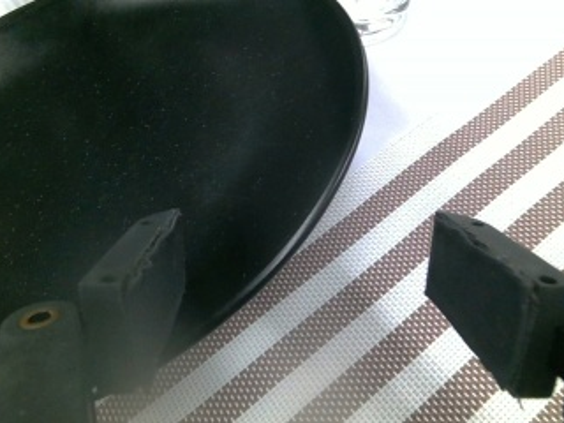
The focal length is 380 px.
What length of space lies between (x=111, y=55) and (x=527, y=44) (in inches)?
8.62

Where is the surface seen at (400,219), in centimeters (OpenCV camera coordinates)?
(4.9, 0.3, 16.1)

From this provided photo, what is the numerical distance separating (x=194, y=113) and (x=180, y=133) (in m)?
0.01

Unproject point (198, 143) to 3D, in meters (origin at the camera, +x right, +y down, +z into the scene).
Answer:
(-0.037, -0.030, 0.169)

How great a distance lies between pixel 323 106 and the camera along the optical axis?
0.475 feet

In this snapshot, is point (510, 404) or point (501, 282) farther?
point (510, 404)

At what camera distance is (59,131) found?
0.19 meters

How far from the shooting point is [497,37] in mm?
203

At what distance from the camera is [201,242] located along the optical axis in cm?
13.9

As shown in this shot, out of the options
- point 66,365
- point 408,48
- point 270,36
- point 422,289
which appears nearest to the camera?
point 66,365

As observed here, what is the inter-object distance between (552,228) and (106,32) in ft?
0.78

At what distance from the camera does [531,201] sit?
156 millimetres

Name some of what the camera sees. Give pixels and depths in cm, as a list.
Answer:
- mat [464,133]: 17.7 cm

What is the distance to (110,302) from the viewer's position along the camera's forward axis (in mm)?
64

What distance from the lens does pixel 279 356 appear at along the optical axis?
140mm

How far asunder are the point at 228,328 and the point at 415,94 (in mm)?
143

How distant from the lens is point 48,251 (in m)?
0.15

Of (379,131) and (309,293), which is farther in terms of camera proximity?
(379,131)
